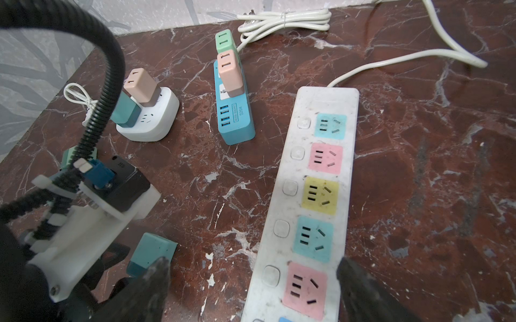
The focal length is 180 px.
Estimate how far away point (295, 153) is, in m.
0.219
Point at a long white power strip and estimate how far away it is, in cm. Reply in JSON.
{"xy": [294, 289], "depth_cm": 16.6}
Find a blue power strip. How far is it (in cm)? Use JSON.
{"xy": [235, 123], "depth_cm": 26.2}
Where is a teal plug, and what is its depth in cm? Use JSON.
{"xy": [124, 116], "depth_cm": 29.9}
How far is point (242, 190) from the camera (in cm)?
25.0
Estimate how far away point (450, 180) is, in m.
0.196
